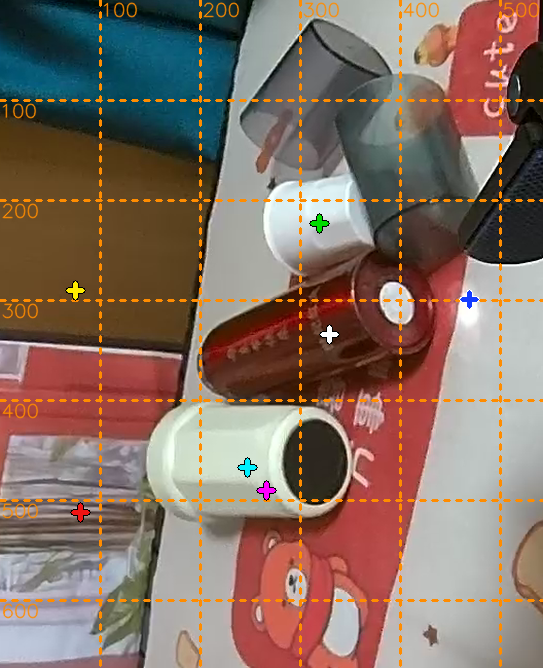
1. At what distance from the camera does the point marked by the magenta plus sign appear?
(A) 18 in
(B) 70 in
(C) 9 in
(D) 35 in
A
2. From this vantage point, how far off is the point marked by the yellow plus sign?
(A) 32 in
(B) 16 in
A
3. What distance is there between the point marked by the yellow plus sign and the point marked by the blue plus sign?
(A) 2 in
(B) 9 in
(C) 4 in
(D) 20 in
D
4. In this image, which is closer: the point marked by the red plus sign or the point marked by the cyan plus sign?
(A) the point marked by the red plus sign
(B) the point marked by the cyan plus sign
B
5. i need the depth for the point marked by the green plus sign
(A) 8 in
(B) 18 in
B
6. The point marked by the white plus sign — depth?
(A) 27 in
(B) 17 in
B
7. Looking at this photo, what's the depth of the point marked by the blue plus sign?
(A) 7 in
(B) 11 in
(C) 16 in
C
